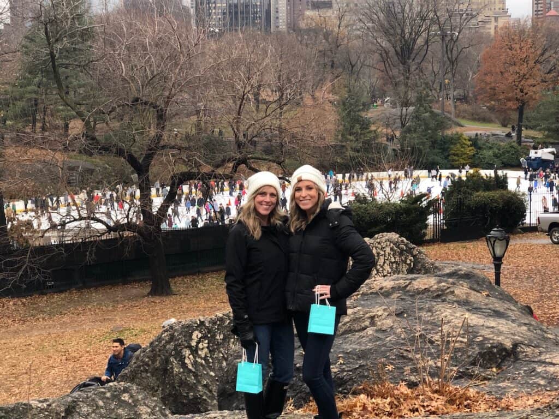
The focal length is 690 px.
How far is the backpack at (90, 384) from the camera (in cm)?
712.9
